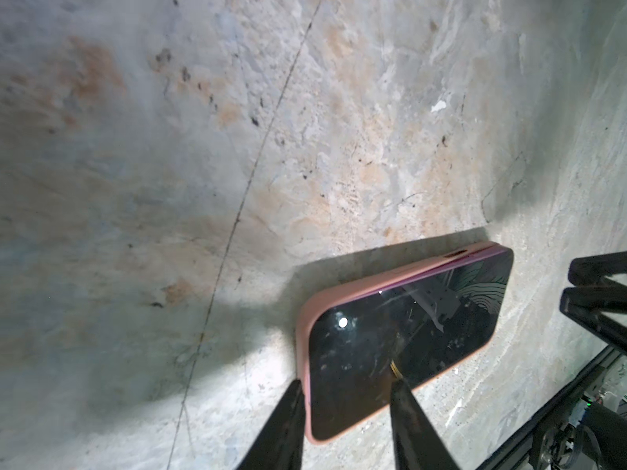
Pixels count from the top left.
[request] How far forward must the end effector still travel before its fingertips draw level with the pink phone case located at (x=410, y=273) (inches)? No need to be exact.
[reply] 2 in
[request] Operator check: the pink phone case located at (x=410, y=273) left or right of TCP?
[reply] Right
